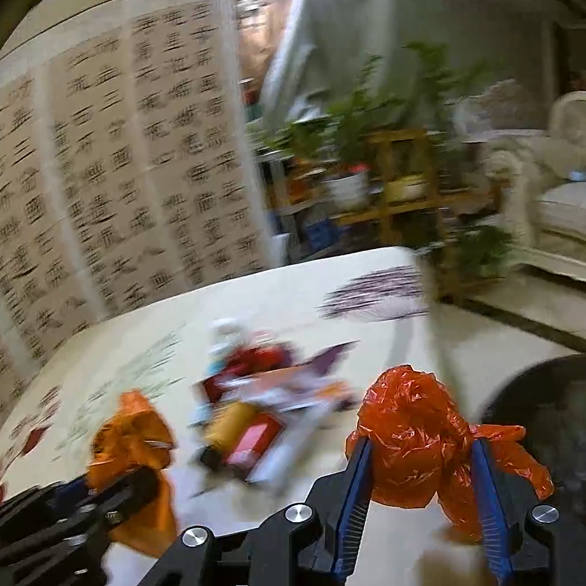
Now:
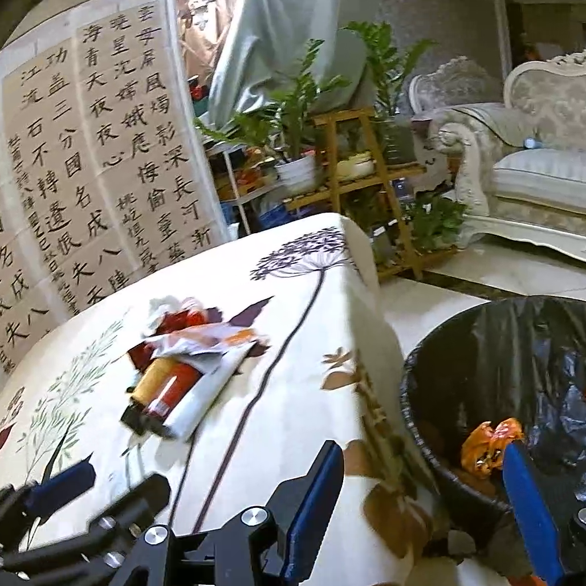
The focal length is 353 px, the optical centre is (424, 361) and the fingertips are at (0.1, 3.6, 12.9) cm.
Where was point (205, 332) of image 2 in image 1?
[291, 380]
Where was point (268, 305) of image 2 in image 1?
[350, 351]
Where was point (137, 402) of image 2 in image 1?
[215, 445]
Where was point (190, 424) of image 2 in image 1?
[280, 479]
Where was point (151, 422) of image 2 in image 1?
[234, 471]
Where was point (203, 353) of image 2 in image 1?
[291, 404]
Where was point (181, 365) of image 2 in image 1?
[265, 413]
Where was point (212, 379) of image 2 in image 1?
[301, 433]
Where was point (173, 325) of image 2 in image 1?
[247, 360]
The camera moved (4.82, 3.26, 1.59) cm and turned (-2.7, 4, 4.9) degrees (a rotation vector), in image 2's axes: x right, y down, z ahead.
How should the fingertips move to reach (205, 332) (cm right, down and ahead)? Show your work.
Match in image 1: (291, 380)
Lens distortion: too large to triangulate
Depth by eye ≈ 22.2 cm
Right of the camera ≈ -16.0 cm
Down from the camera ≈ -2.1 cm
From the fingertips = (right, down, depth) - fingertips = (-16.0, -2.1, 22.2) - (0.1, 3.6, 12.9) = (-16.1, -5.7, 9.3) cm
Between the fingers? no
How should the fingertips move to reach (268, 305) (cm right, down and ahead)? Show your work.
Match in image 1: (350, 351)
Lens distortion: too large to triangulate
Depth by eye ≈ 28.2 cm
Right of the camera ≈ -13.5 cm
Down from the camera ≈ -4.9 cm
From the fingertips = (right, down, depth) - fingertips = (-13.5, -4.9, 28.2) - (0.1, 3.6, 12.9) = (-13.6, -8.5, 15.3) cm
Between the fingers? no
